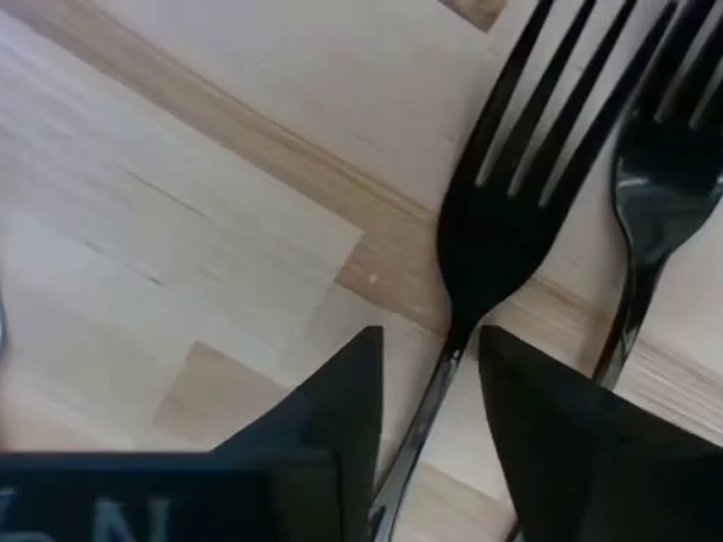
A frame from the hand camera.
camera distance: the dark fork near (497, 226) less than the surface at (439, 500)? Yes or no?

yes

Would the surface at (143, 288) be more than 5 cm from the camera in this shot? Yes or no?

yes

Give the depth of the surface at (380, 217) relative to the camera. Give it in centimetres.

I'd estimate 9.8 cm.

What's the distance from my viewpoint to the surface at (720, 197)? Give it in centimetres.

The camera is 8.5 cm from the surface at (720, 197).

